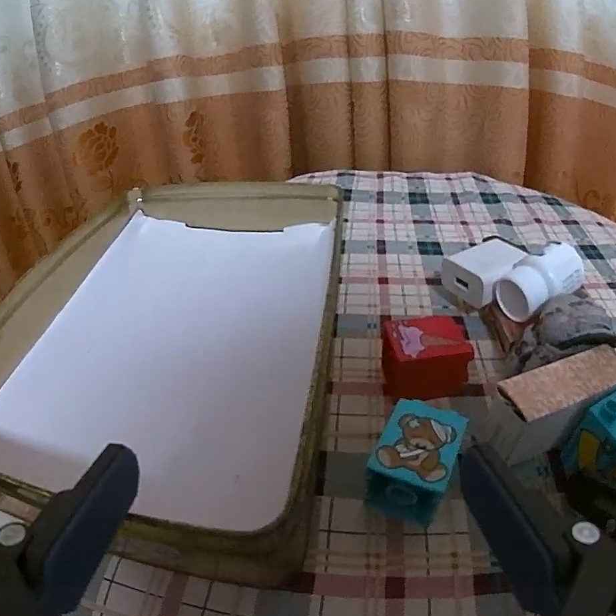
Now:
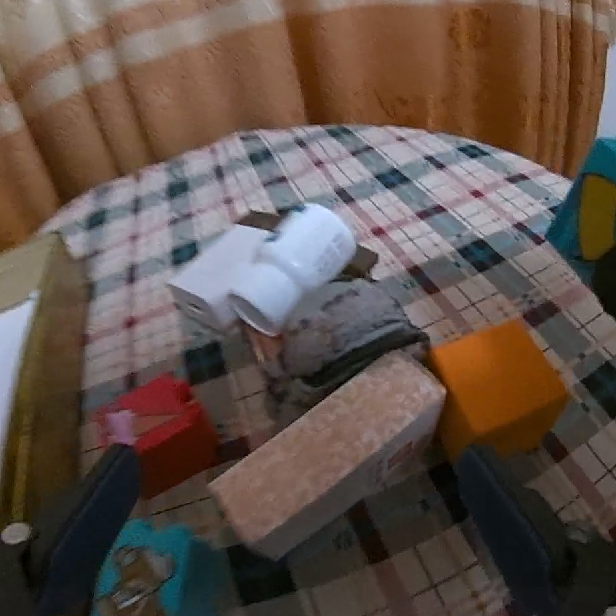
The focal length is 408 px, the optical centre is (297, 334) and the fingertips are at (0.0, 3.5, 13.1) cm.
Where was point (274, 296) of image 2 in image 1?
[535, 290]
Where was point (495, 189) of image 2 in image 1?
out of view
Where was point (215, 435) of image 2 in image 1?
[466, 372]
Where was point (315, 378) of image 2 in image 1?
[560, 345]
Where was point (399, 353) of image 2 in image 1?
[609, 348]
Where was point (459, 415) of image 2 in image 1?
out of view
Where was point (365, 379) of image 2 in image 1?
[591, 354]
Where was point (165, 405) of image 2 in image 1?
[449, 333]
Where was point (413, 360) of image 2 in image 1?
out of view
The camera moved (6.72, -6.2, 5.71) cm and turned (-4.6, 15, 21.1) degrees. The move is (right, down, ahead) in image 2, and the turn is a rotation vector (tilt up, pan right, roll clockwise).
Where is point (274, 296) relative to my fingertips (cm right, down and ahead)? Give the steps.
Same point in image 1: (535, 290)
Lens distortion: too large to triangulate
Depth by eye: about 16.5 cm
Right of the camera = (x - centre x) * depth / focal length = (274 - 297) * 16.5 / 408 = -0.9 cm
Down from the camera = (y - centre y) * depth / focal length = (296 - 334) * 16.5 / 408 = -1.5 cm
Offset = (right, down, depth) - fingertips = (-0.9, -1.5, 16.5) - (0.0, 3.5, 13.1) = (-0.9, -5.0, 3.4) cm
Between the fingers? no
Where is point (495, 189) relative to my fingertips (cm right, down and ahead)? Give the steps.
Same point in image 1: out of view, so can't triangulate
Depth by eye: about 25.3 cm
Right of the camera: about 14.0 cm
Down from the camera: about -10.3 cm
Offset = (right, down, depth) - fingertips = (14.0, -10.3, 25.3) - (0.0, 3.5, 13.1) = (14.0, -13.8, 12.2) cm
Between the fingers? no
